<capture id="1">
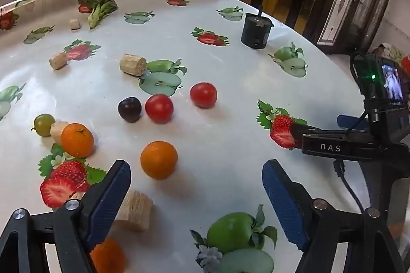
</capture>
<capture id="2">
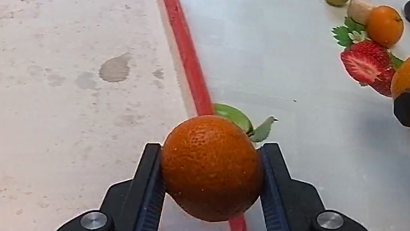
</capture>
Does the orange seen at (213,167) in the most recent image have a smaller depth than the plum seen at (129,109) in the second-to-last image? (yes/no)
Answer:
Yes.
